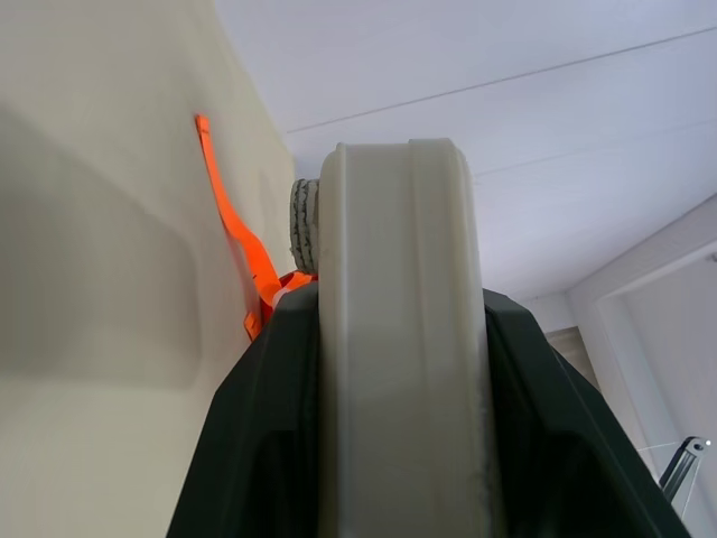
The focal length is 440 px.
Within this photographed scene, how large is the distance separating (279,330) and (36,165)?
183 millimetres

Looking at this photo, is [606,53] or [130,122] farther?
[606,53]

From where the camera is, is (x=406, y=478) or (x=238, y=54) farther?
(x=238, y=54)

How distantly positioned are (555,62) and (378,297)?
824 millimetres

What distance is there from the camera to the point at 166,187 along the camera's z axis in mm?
305

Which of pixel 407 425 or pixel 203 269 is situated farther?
pixel 203 269

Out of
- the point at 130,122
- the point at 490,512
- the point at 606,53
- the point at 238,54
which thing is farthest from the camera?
the point at 606,53

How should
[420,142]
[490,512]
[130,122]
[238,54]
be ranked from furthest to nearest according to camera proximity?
[238,54] > [130,122] > [420,142] > [490,512]

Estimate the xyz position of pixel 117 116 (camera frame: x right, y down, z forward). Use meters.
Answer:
(-0.142, -0.091, 0.258)

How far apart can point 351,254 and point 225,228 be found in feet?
1.167

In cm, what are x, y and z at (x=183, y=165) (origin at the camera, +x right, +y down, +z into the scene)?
(-13.4, -8.1, 33.9)

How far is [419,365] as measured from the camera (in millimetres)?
68

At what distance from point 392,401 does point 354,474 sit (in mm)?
12

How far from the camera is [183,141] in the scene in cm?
34.7

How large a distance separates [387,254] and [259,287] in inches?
14.34

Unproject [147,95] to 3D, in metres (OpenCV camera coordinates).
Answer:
(-0.144, -0.120, 0.299)

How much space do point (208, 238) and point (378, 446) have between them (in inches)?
13.04

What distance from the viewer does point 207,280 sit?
348 millimetres

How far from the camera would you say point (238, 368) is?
2.62 inches

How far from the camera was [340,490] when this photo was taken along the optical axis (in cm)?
6.3

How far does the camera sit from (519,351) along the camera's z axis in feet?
0.215

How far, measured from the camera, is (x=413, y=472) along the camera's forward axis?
64 mm

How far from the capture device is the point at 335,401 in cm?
6.6
